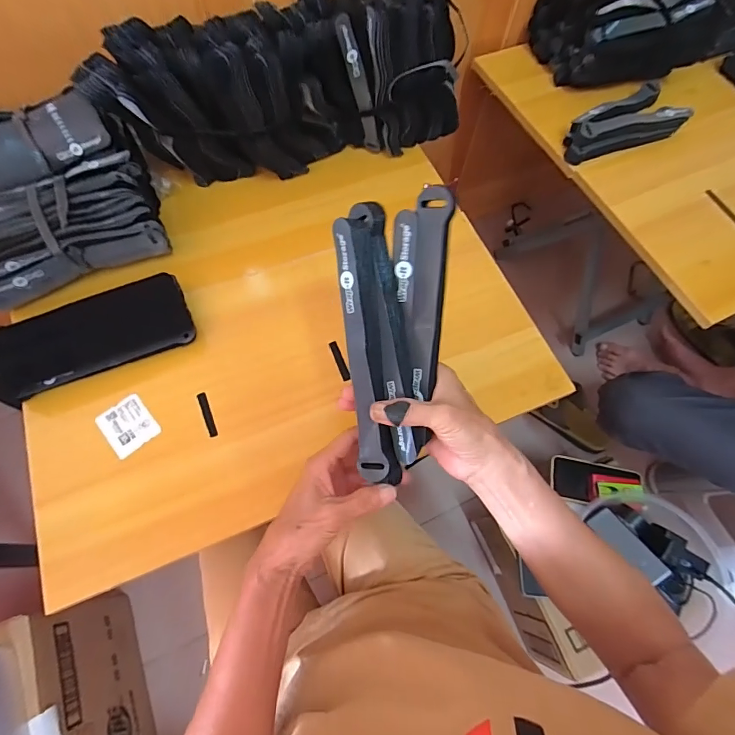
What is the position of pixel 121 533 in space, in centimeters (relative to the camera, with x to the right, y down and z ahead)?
(-24.7, 16.6, 42.4)

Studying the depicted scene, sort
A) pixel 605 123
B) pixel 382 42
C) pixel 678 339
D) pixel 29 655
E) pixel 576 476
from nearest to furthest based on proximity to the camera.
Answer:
pixel 382 42
pixel 29 655
pixel 605 123
pixel 576 476
pixel 678 339

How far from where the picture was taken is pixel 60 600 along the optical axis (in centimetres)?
39.9

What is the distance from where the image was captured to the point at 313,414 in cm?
49.2

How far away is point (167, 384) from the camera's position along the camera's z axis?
19.24 inches

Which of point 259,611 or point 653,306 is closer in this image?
point 259,611

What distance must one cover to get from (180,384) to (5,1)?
455mm

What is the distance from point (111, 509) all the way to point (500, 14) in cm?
94.2

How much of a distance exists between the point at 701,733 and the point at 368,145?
697 mm

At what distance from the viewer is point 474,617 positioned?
404mm

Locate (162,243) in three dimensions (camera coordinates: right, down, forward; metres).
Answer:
(-0.247, -0.149, 0.509)

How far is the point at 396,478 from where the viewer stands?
35.2cm

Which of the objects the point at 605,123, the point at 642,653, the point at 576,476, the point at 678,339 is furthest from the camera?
the point at 678,339

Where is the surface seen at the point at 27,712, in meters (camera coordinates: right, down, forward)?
(-0.429, 0.435, 0.533)

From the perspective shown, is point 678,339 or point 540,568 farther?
point 678,339

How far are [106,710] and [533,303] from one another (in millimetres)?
1242

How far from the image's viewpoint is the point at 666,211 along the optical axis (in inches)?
25.27

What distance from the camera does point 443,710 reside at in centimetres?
25.0

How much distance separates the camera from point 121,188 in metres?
0.496

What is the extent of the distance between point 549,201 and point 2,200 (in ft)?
4.319

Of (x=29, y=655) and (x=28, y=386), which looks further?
(x=29, y=655)

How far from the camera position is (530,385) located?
1.675 feet

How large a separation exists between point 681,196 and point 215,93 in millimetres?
679
